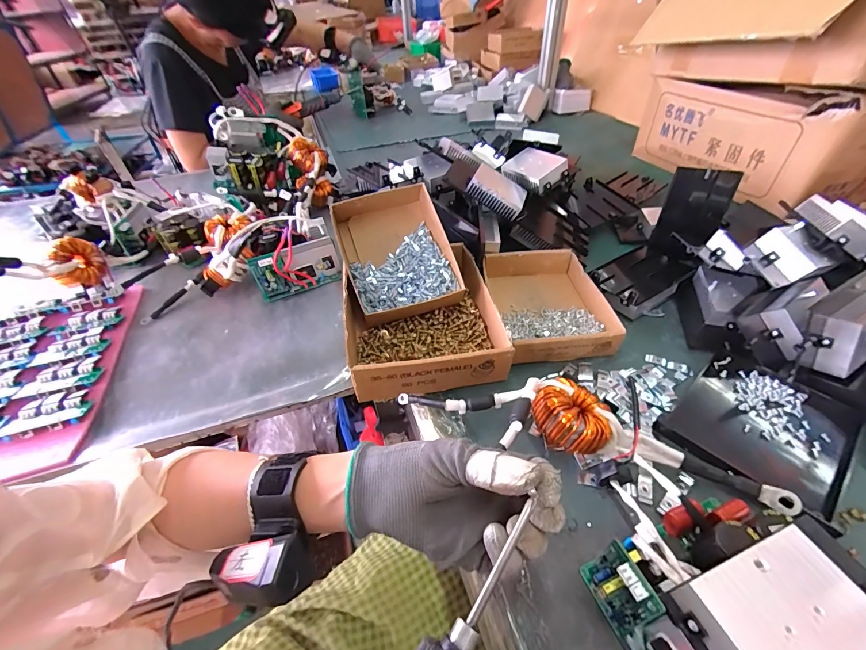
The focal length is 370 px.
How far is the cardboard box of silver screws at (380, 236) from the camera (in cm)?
49.0
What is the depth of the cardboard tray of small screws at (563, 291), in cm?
48.2
